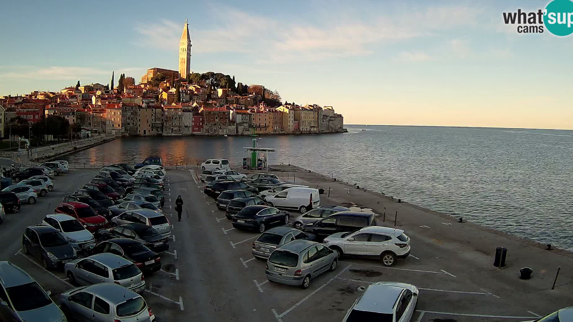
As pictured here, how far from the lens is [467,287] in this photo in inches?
485

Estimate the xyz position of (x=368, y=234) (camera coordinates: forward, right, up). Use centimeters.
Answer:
(1445, 278, -251)

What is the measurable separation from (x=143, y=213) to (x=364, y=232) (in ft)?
29.1

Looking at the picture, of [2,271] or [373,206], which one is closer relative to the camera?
[2,271]

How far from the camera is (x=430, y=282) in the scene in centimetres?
1266

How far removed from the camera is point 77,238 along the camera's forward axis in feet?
48.3

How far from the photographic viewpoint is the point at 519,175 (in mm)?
57842

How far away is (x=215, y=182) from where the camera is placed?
1071 inches

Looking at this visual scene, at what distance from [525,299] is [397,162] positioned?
65.3 metres

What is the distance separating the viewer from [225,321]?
989cm

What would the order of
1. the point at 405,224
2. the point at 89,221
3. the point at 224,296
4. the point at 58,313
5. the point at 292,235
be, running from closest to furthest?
the point at 58,313 → the point at 224,296 → the point at 292,235 → the point at 89,221 → the point at 405,224

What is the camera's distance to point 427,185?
47388 mm

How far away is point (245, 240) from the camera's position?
17.0 meters

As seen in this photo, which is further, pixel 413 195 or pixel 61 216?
pixel 413 195

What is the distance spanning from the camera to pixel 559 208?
3508cm

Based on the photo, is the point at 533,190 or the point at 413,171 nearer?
the point at 533,190

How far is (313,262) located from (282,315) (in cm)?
229

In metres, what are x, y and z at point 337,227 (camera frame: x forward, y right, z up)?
(16.62, 1.98, -2.59)

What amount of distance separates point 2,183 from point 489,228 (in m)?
28.6

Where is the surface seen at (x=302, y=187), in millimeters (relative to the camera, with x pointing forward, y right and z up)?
(24042, 902, -1509)

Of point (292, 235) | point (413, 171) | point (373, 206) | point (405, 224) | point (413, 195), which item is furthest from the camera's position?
point (413, 171)

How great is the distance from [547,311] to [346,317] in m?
5.70

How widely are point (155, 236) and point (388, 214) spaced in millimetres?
13146
